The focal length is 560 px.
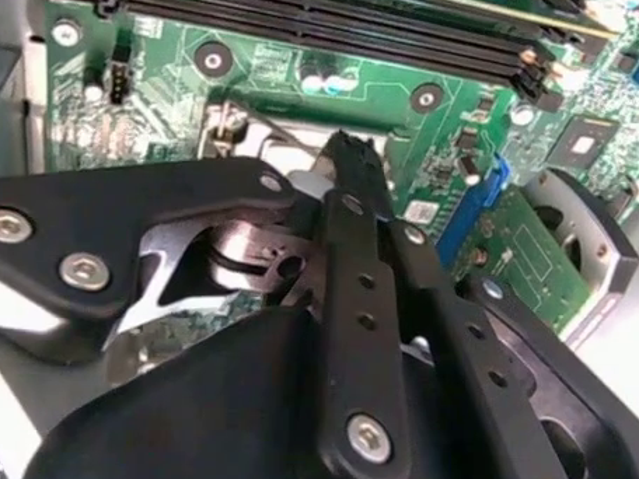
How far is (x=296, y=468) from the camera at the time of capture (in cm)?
6.6

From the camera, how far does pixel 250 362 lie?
0.258 feet

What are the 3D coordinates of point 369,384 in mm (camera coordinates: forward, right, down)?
(73, 6, 19)

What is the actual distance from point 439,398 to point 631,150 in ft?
0.614

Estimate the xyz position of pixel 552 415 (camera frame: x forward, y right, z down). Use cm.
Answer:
(10.5, 4.3, 3.2)

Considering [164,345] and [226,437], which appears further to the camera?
[164,345]

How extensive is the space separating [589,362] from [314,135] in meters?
0.193

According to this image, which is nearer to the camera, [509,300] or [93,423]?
[93,423]

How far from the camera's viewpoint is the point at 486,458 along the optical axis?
0.240 feet

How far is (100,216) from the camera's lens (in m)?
0.082

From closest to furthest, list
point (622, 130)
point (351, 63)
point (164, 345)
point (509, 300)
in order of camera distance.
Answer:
point (509, 300)
point (351, 63)
point (622, 130)
point (164, 345)

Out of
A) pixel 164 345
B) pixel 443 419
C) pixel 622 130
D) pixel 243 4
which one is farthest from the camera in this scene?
pixel 164 345

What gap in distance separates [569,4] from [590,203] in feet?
0.208

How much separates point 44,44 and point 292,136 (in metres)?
0.085

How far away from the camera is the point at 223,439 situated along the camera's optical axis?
0.218ft

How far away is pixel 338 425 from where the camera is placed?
0.214 ft

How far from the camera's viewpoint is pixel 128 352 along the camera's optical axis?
0.257m

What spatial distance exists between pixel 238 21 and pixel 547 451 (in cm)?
13.6

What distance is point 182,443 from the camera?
64mm

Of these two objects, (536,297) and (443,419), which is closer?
(443,419)

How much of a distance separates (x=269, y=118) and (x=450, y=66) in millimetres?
63

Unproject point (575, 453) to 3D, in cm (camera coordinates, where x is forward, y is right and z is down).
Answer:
(10.0, 4.5, 3.7)

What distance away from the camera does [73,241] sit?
2.96 inches
